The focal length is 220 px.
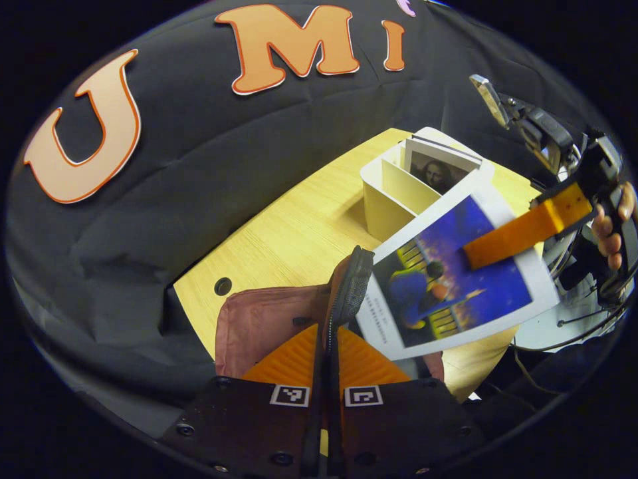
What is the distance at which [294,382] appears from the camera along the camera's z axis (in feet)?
0.24

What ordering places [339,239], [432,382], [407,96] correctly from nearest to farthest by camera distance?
1. [432,382]
2. [339,239]
3. [407,96]

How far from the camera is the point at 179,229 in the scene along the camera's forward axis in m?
0.43

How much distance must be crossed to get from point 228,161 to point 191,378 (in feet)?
2.01

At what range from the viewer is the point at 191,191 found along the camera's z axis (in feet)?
1.29

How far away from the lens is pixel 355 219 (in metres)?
0.57

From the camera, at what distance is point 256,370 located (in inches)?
3.26

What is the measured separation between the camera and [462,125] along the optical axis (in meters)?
0.84

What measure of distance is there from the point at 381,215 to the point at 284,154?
1.040ft

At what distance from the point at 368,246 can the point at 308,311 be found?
0.24 metres

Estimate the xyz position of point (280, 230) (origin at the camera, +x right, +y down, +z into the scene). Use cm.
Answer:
(-10.9, -2.9, 58.8)

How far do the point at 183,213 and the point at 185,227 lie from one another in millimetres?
51

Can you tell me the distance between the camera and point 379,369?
83 mm

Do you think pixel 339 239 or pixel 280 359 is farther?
pixel 339 239

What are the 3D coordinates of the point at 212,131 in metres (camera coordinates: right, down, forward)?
(-0.209, -0.243, 0.330)

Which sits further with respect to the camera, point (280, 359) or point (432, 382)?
point (280, 359)

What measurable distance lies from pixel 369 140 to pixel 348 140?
16.6 centimetres

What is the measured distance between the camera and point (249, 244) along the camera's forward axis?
0.58m

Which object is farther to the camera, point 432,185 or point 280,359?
point 432,185

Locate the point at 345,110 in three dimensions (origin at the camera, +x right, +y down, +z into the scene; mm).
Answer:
(78, -451, 535)

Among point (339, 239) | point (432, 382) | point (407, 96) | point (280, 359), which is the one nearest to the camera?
point (432, 382)

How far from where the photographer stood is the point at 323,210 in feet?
1.99

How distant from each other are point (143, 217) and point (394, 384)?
501 mm
